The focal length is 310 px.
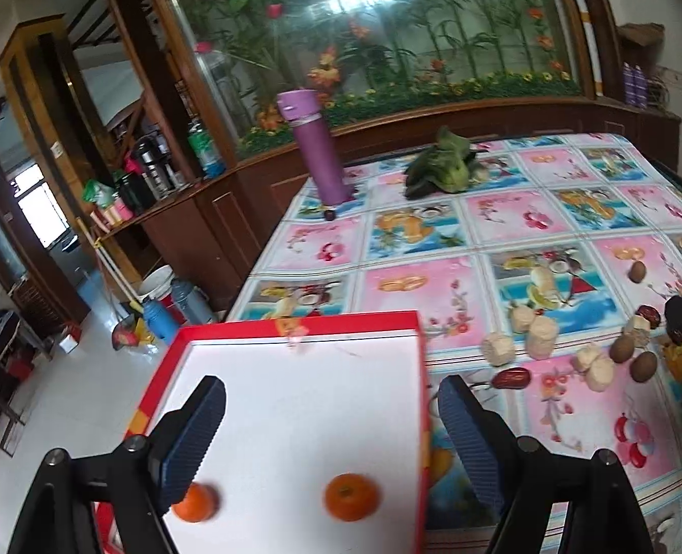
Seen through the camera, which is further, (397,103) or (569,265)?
(397,103)

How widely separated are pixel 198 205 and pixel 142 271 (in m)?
0.85

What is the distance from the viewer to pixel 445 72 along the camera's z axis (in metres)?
1.09

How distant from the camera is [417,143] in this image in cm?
121.8

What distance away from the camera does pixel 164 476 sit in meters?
0.06

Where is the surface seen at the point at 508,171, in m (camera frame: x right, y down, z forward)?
(0.296, -0.190, 0.476)

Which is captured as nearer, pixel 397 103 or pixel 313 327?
pixel 313 327

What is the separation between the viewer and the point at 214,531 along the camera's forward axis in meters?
0.16

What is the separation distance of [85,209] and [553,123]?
8.447 feet

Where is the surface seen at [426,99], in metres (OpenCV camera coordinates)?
(0.374, -0.771, 1.162)

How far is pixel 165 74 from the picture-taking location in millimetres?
1172

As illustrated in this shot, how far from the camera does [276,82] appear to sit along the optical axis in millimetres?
1180

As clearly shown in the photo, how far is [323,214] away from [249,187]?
106.9 cm

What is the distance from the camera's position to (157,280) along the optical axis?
1668mm

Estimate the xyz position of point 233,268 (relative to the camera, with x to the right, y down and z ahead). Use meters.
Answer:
(-0.565, -0.047, 1.577)

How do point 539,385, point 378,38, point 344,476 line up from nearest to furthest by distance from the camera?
point 344,476, point 539,385, point 378,38

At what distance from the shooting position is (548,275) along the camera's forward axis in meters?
0.27

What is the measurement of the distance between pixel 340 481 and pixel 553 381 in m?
0.17

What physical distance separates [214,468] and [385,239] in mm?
336

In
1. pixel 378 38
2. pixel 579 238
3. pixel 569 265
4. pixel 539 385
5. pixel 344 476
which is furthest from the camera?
pixel 378 38

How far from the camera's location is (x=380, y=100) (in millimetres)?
1214

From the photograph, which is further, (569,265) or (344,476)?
(569,265)

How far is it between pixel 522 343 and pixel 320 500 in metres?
0.20
